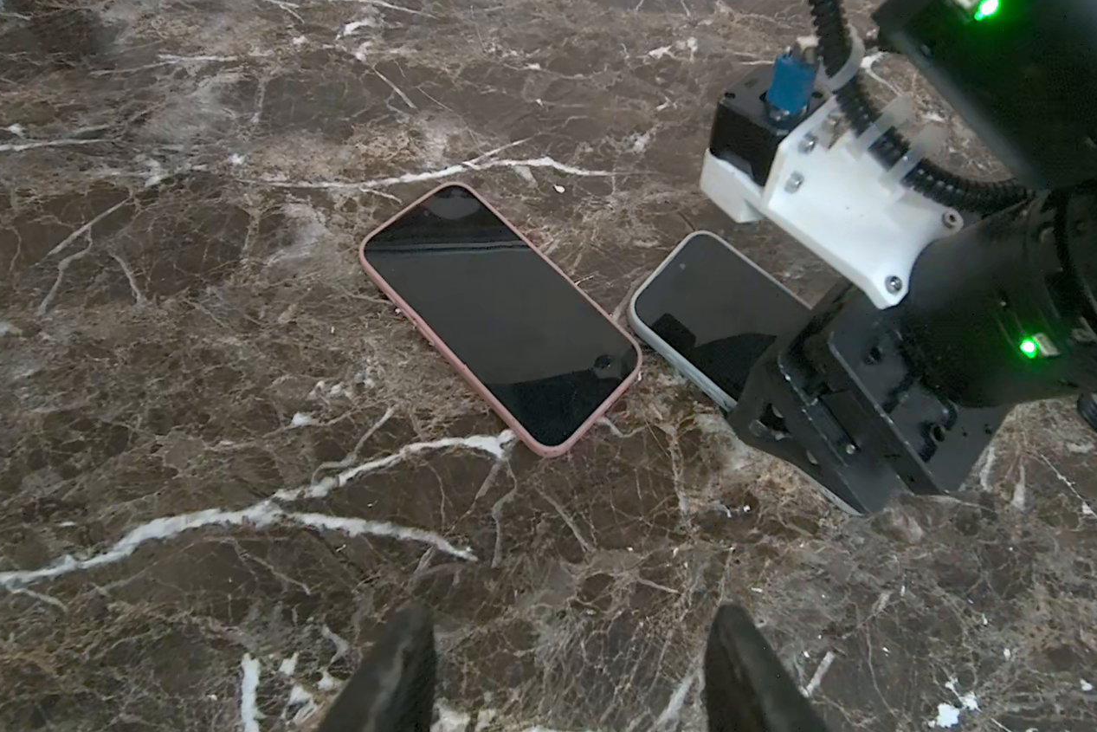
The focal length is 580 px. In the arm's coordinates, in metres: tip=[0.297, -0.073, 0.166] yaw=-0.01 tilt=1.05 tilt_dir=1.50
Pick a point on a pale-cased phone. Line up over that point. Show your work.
Pale-cased phone: at (710, 313)
Spot straight below the gripper: (522, 688)
Offset right in the picture ~ 0.095 m
Offset up in the picture ~ 0.160 m
Picture right, in the arm's axes = (cos(yaw), sin(yaw)) = (cos(-0.01), sin(-0.01)) = (1.000, -0.010)
Picture up, in the arm's axes = (-sin(yaw), cos(yaw)) = (0.010, 1.000)
Move = offset right * picture right + offset up * picture up = 0.095 * (1.000, -0.010) + 0.160 * (0.010, 1.000) = (0.097, 0.159) m
Target = tip + move = (0.297, -0.073) + (0.097, 0.159) = (0.394, 0.086) m
Length of the move = sqrt(0.097**2 + 0.159**2) = 0.186 m
Lined up before moving (within 0.02 m)? 0.186 >= 0.02, so no
